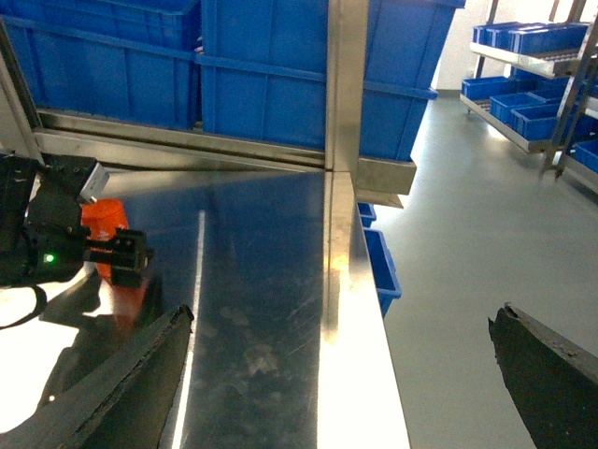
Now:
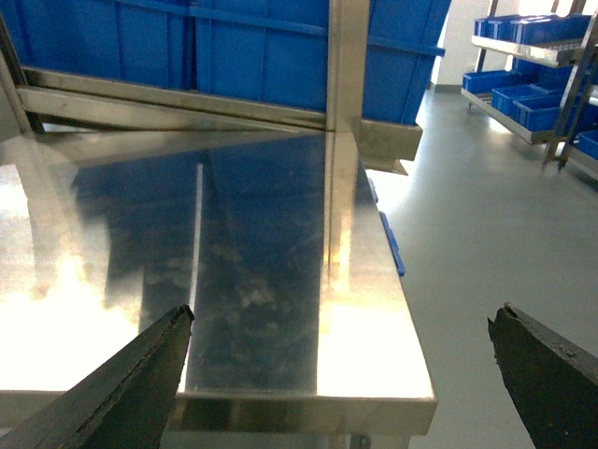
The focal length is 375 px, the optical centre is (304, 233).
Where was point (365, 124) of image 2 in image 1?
[362, 162]
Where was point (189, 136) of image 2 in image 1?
[195, 177]
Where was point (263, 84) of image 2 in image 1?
[264, 124]
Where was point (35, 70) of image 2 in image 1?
[50, 113]
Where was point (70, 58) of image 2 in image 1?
[82, 98]
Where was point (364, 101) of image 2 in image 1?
[362, 140]
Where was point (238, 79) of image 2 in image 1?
[241, 119]
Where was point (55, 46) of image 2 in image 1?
[68, 87]
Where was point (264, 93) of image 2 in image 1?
[266, 132]
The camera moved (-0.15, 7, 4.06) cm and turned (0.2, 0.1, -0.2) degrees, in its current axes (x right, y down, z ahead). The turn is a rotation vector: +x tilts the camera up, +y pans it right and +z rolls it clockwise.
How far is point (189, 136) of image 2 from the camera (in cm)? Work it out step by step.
In image 1: (195, 177)
Lens distortion: small
Corrected for the turn = (195, 177) rotated by (-0.2, -0.1, 0.2) degrees = (195, 178)
Parallax in y = 178 - 136 = 42 px
Pixels from centre = 178 - 233 = -55 px
Depth = (focal length * move down - pixels from centre * move ahead) / parallax = (375 * 7 - (-55) * 4.06) / 42 = (2625 - (-223.3)) / 42 = 2848.3 / 42 = 67.8 cm
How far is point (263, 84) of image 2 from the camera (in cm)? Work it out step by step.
In image 1: (264, 124)
Lens distortion: small
Corrected for the turn = (264, 124) rotated by (-0.2, -0.1, 0.2) degrees = (264, 125)
Parallax in y = 125 - 84 = 41 px
Pixels from centre = 125 - 233 = -108 px
Depth = (focal length * move down - pixels from centre * move ahead) / parallax = (375 * 7 - (-108) * 4.06) / 41 = (2625 - (-438.48)) / 41 = 3063.48 / 41 = 74.7 cm
